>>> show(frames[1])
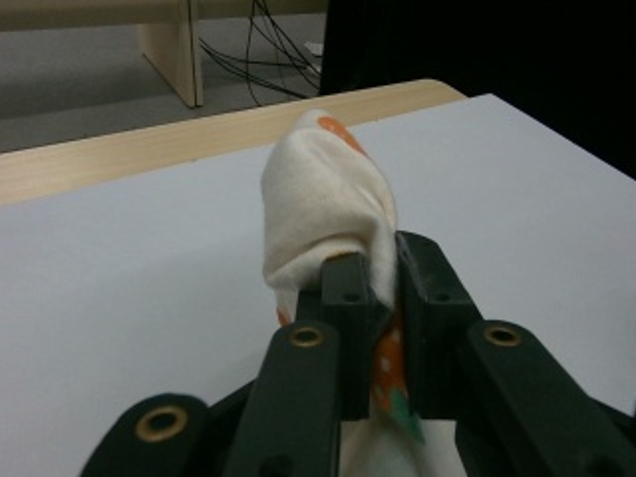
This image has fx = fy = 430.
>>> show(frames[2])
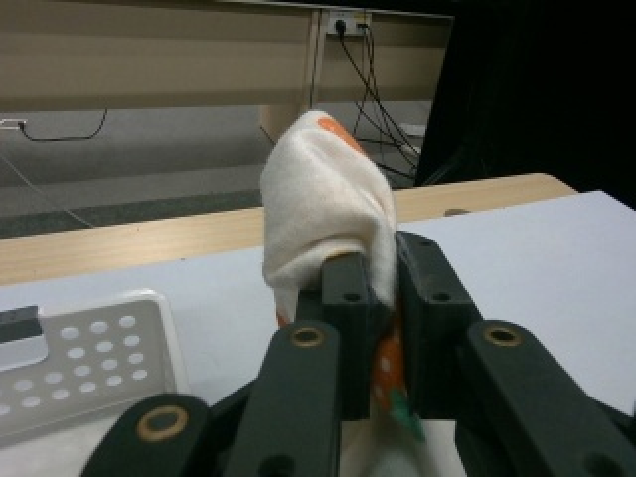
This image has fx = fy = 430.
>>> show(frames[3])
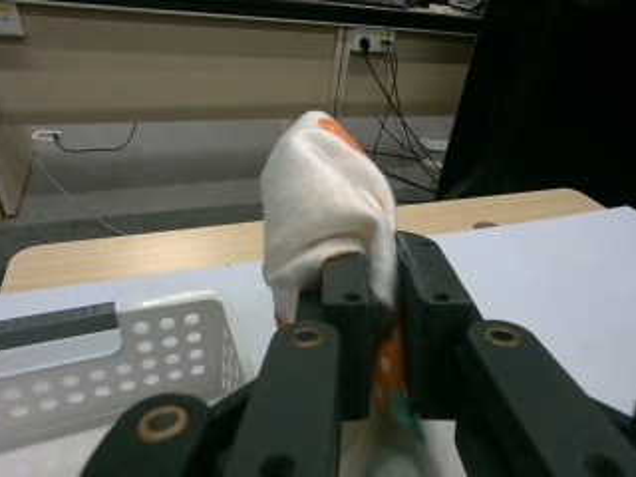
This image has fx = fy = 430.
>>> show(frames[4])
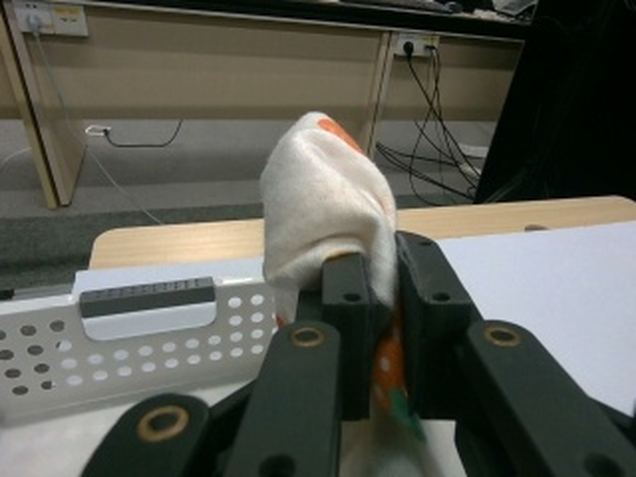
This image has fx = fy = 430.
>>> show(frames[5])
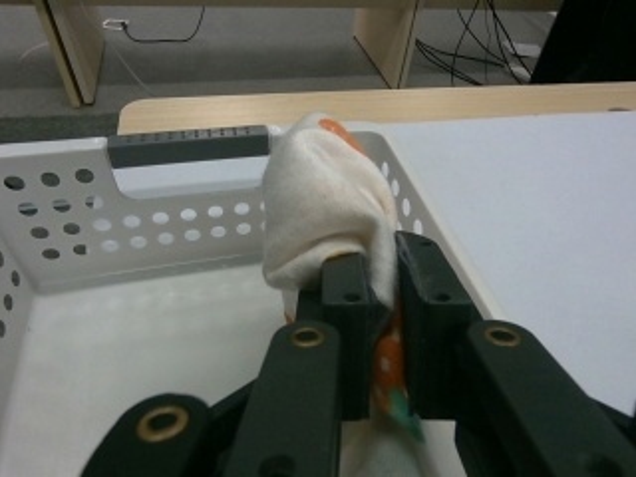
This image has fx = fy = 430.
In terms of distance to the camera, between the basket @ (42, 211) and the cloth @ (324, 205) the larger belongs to the basket.
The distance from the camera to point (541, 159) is 38.5 centimeters.
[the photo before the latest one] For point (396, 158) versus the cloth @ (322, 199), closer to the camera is the cloth @ (322, 199).
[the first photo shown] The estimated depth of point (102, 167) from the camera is 39.2 centimeters.
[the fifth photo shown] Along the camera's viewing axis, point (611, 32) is 122.2 centimeters out.
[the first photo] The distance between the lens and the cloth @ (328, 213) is 10.3 centimeters.
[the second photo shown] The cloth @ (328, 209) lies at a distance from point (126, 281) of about 34.1 centimeters.
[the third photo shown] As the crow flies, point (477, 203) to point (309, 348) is 62.8 centimeters.
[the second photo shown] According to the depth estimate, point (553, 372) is 6.0 centimeters from the camera.
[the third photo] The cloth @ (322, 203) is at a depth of 9.7 centimeters.
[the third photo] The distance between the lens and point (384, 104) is 179.2 centimeters.
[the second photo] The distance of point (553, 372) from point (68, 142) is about 231.1 centimeters.
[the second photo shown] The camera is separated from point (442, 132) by 152.8 centimeters.
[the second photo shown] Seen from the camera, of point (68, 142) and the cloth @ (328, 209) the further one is point (68, 142).
